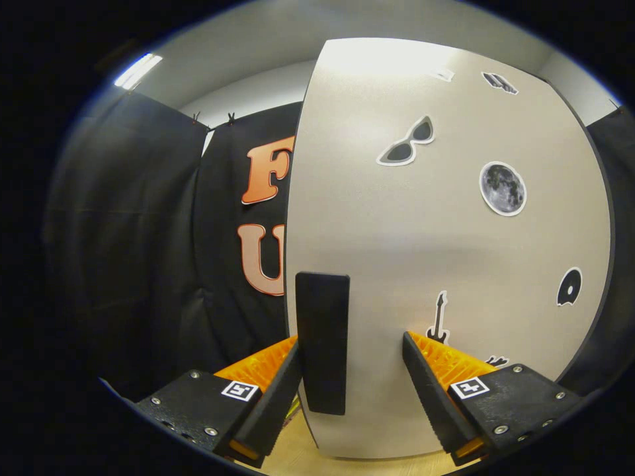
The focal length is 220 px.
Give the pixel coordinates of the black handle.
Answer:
(323, 343)

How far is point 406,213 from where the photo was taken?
0.140 metres

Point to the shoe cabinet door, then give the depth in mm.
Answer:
[444, 252], 132 mm

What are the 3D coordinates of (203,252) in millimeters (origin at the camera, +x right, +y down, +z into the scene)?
(-538, 71, 914)

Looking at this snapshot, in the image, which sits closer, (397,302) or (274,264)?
(397,302)

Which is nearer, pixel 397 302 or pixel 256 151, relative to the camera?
pixel 397 302

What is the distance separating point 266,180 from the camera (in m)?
0.814

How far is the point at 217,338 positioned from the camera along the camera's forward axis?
0.875 m

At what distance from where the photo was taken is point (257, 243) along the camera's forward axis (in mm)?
816

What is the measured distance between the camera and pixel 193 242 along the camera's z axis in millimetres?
940

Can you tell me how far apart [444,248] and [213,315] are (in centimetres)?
103.6

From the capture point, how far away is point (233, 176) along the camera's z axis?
881 mm

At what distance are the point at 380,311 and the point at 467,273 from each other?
0.072 meters

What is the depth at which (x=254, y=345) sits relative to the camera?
0.827 meters

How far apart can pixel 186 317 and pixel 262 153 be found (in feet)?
2.989

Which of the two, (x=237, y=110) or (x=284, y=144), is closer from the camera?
(x=284, y=144)

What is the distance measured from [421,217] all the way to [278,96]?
120.8cm

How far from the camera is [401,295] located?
0.137 meters

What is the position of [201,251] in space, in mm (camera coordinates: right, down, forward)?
(-552, 65, 918)
